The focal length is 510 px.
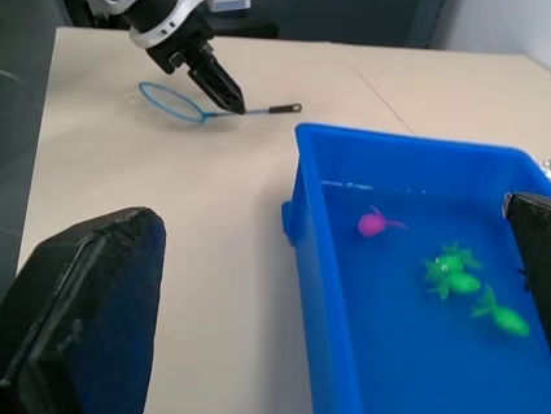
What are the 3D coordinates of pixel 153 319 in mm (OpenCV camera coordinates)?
(-21, 19, 89)

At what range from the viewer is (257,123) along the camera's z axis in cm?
54.4

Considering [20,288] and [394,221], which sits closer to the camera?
[20,288]

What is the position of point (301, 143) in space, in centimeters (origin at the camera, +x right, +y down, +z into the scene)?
(1.9, -4.6, 36.4)

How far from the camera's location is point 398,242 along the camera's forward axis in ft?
1.291

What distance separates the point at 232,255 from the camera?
37.3 cm

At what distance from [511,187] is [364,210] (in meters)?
0.127

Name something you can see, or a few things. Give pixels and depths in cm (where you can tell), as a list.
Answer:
- net (183, 105)
- blue tub (315, 258): 28.1 cm
- table (145, 195)

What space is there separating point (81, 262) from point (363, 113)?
0.563m

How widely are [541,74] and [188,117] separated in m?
0.663

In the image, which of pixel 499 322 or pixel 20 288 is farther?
pixel 499 322

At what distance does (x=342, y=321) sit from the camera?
243 millimetres

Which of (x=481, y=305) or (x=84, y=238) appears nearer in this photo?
(x=84, y=238)

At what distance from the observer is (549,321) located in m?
0.083

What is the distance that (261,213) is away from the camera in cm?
41.8

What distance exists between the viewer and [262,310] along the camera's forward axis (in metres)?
0.337

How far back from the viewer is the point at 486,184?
0.422m

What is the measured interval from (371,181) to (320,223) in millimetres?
139
